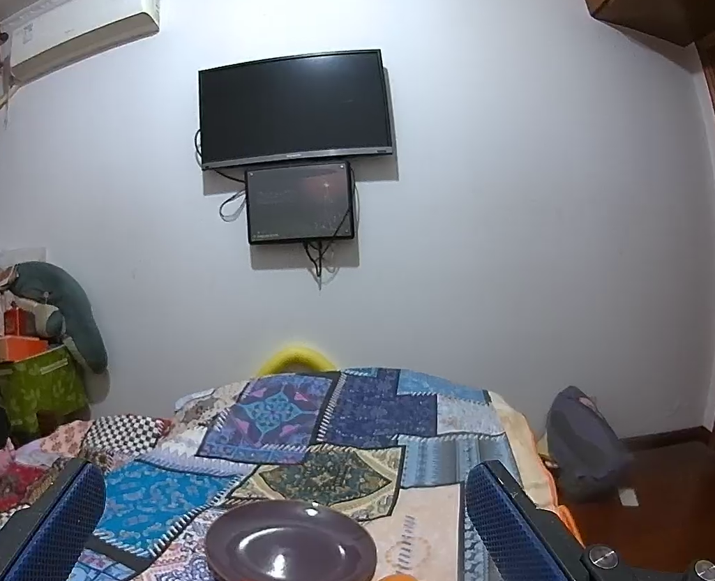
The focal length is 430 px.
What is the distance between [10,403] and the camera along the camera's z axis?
1219 mm

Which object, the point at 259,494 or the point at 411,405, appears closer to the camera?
the point at 259,494

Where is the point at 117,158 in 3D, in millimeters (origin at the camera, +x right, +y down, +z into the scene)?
(-1009, -610, 1611)

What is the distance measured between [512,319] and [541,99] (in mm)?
916

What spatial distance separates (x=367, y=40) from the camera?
155.0 cm

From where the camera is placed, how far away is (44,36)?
4.680 ft

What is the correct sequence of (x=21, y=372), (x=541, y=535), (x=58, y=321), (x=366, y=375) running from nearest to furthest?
(x=541, y=535) → (x=366, y=375) → (x=21, y=372) → (x=58, y=321)

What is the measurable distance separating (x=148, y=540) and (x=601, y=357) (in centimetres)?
180.5

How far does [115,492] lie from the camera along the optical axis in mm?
574

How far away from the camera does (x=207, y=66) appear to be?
1.572 m

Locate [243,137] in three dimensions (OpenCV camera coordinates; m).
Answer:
(-0.410, -0.589, 1.526)

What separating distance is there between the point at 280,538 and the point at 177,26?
198.5cm

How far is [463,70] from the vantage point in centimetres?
155.1

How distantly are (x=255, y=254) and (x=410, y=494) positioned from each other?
124.9 centimetres

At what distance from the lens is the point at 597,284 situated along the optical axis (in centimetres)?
161.3

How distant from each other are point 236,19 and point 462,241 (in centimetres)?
131.7

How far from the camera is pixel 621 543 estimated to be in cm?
106.4

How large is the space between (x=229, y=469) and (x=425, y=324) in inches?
43.83

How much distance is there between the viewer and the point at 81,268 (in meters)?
1.646

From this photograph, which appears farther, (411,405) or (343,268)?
(343,268)

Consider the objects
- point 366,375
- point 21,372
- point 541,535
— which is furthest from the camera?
point 21,372

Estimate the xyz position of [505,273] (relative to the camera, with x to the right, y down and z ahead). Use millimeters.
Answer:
(579, -79, 1619)

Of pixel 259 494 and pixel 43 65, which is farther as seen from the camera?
pixel 43 65
